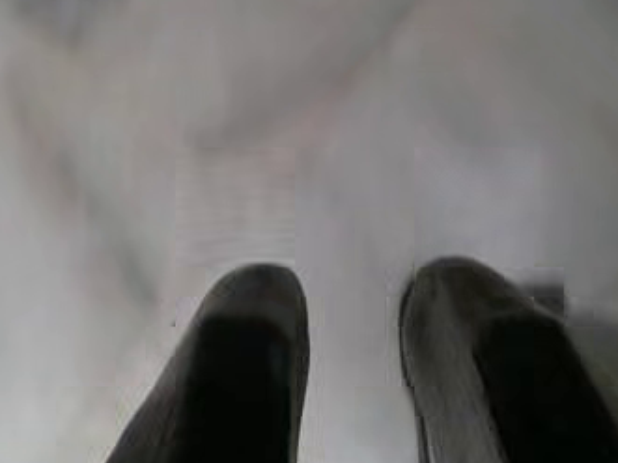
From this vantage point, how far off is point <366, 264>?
64.9 centimeters
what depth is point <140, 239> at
66.6 centimeters
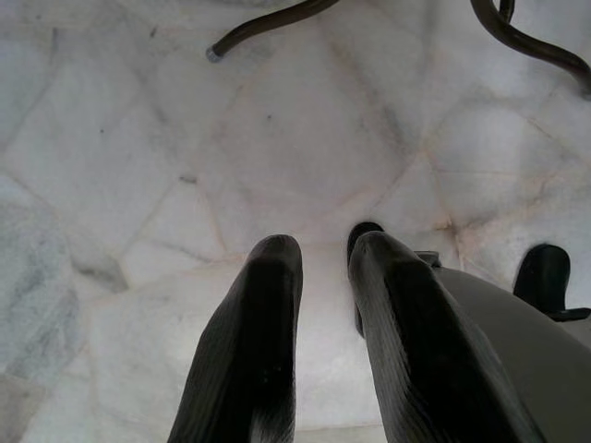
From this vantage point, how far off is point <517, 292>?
63.1 centimeters
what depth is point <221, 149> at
68.1 centimeters
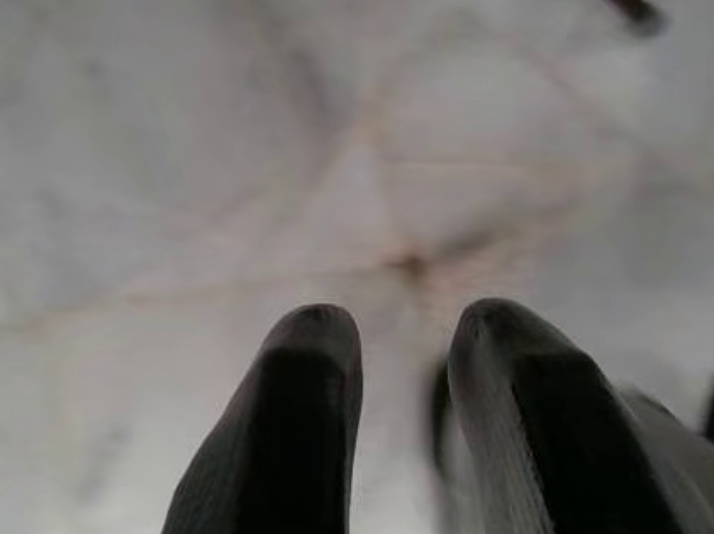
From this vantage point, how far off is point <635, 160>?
65.0 centimeters
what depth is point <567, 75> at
65.4 centimeters
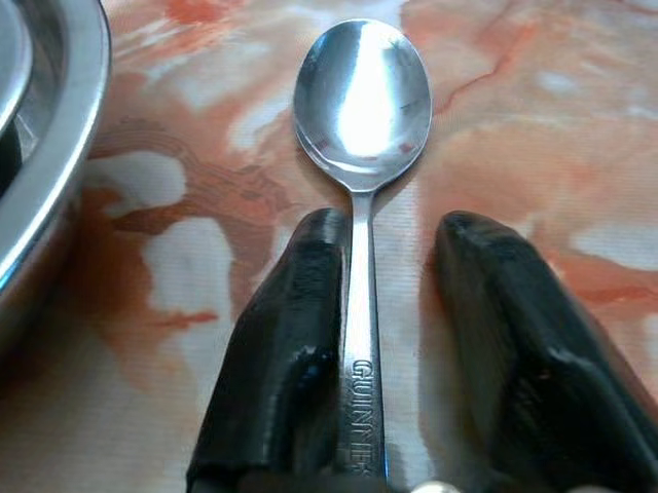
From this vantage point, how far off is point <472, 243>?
7.9 centimeters
